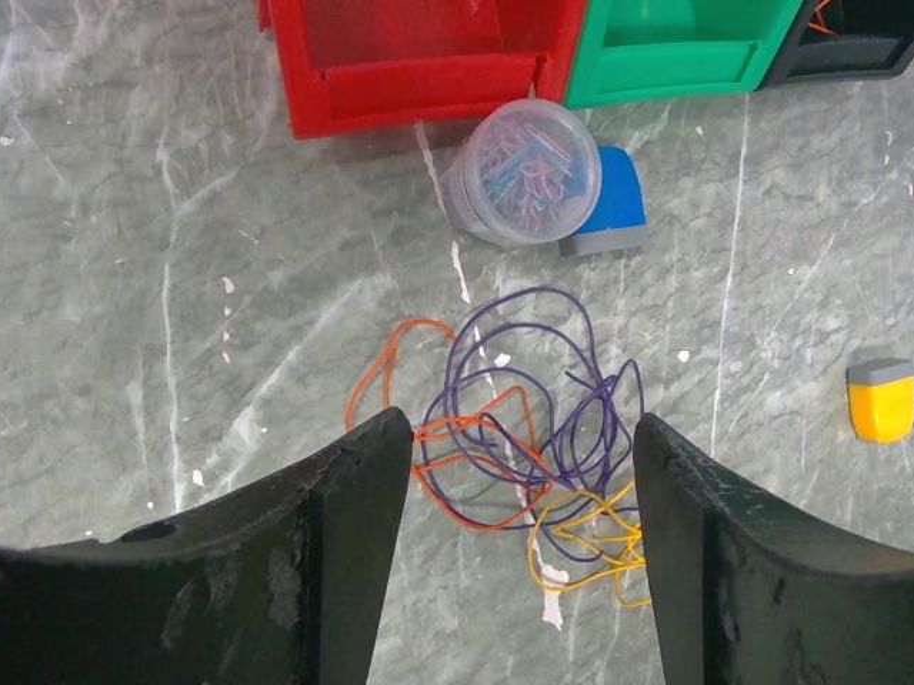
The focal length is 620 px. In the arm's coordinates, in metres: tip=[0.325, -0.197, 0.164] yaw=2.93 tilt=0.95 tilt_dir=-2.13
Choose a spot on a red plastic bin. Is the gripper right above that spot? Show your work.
Red plastic bin: at (352, 86)
Where the gripper would land: (390, 376)
Offset right in the image ≈ -0.025 m
Offset up in the image ≈ 0.116 m
Image right, in the arm's axes = (cos(yaw), sin(yaw)) = (cos(2.93), sin(2.93)) = (-0.978, 0.210)
Image up, in the arm's axes = (-sin(yaw), cos(yaw)) = (-0.210, -0.978)
Move = offset right × image right + offset up × image up = -0.025 × (-0.978, 0.210) + 0.116 × (-0.210, -0.978) = (0.000, -0.119) m
Target = tip + move = (0.325, -0.197) + (0.000, -0.119) = (0.325, -0.316) m
Length of the move = √(0.000² + (-0.119)²) = 0.119 m
Lined up (within 0.02 m)? 0.119 ≥ 0.02, so no
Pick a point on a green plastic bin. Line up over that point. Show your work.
Green plastic bin: at (666, 49)
Where the gripper would land: (390, 376)
Offset right in the image ≈ 0.117 m
Offset up in the image ≈ 0.157 m
Image right, in the arm's axes = (cos(yaw), sin(yaw)) = (cos(2.93), sin(2.93)) = (-0.978, 0.210)
Image up, in the arm's axes = (-sin(yaw), cos(yaw)) = (-0.210, -0.978)
Move = offset right × image right + offset up × image up = 0.117 × (-0.978, 0.210) + 0.157 × (-0.210, -0.978) = (-0.147, -0.129) m
Target = tip + move = (0.325, -0.197) + (-0.147, -0.129) = (0.178, -0.326) m
Length of the move = √((-0.147)² + (-0.129)²) = 0.196 m
Already lined up (within 0.02 m)? 0.196 ≥ 0.02, so no
